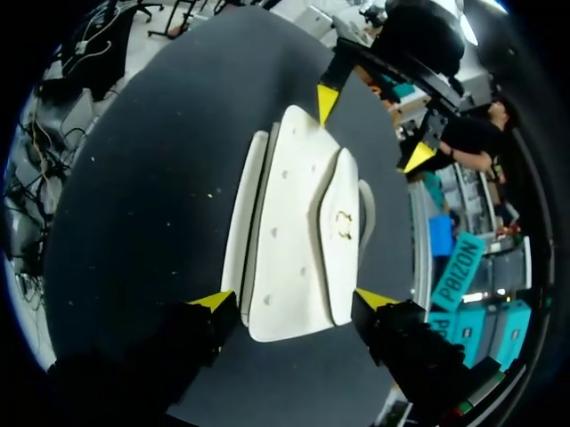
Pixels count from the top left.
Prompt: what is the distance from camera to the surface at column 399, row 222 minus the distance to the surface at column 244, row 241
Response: 25.8 centimeters

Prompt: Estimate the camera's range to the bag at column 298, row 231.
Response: 14.6 centimeters

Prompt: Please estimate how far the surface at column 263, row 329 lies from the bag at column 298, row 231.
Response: 7.8 centimeters

